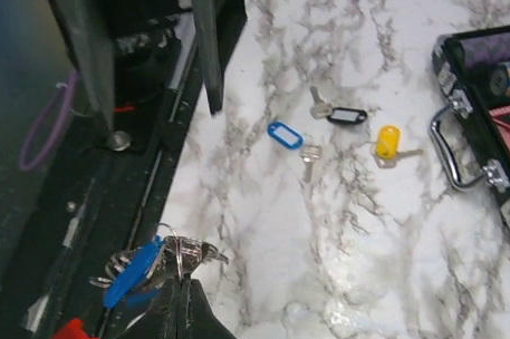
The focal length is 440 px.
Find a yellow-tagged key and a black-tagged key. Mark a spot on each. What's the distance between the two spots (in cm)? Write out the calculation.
Yellow-tagged key: pixel (388, 138), depth ≈ 48.6 cm
Black-tagged key: pixel (344, 116), depth ≈ 50.6 cm
Difference across the image ≈ 5.3 cm
Depth difference = 50.6 − 48.6 = 2.0 cm
Distance = √(difference across the image² + depth difference²) = √(5.3² + 2.0²) = 5.7 cm
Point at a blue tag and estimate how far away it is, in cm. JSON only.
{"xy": [281, 133], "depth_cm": 51.3}
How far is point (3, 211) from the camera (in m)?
0.513
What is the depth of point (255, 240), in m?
0.455
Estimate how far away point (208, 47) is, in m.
0.165
